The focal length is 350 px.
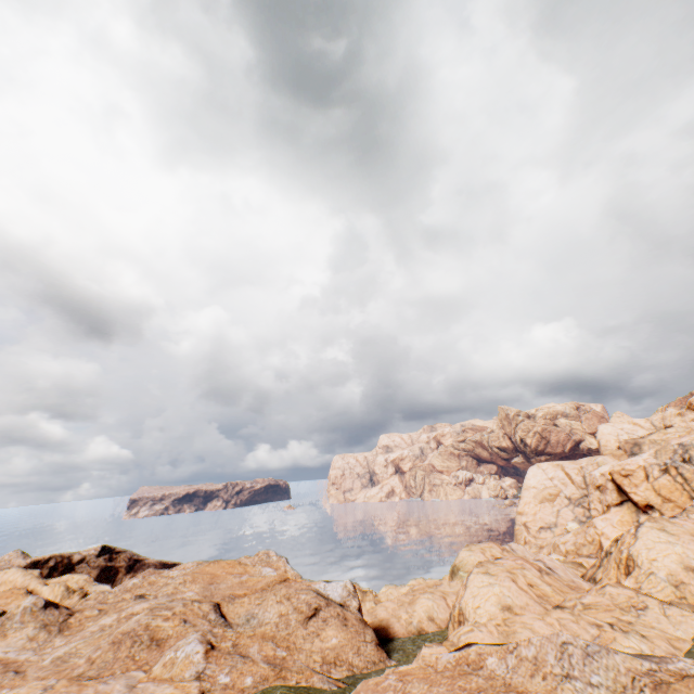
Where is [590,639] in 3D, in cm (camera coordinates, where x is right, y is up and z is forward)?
(1414, -1698, 2016)

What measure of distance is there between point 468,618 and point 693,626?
13.9 metres

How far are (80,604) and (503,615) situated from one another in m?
51.2

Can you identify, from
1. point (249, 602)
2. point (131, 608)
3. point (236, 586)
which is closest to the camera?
point (249, 602)

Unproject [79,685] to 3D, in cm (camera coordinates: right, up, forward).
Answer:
(-1647, -2087, 2138)

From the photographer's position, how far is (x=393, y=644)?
32.8 meters

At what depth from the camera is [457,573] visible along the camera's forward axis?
5019cm

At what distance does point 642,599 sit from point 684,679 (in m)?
11.7

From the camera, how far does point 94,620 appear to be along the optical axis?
3450 cm

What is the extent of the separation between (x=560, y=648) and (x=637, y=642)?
786 cm

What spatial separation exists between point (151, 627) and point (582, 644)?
2890 cm

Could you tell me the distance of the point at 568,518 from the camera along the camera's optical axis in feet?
261

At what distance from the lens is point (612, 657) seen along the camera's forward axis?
15133 millimetres

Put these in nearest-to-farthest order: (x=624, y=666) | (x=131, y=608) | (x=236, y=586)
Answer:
1. (x=624, y=666)
2. (x=131, y=608)
3. (x=236, y=586)

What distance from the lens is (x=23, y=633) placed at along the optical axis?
31562 mm

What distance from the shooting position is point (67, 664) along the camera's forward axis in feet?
85.5

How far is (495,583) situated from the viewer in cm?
2902

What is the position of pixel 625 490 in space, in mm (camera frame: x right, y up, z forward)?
(52953, -27354, 66062)

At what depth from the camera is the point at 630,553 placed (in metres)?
30.3

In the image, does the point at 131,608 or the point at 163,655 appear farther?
the point at 131,608

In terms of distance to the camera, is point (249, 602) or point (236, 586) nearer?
point (249, 602)

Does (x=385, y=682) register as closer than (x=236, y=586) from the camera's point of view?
Yes

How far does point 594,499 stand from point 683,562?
2075 inches
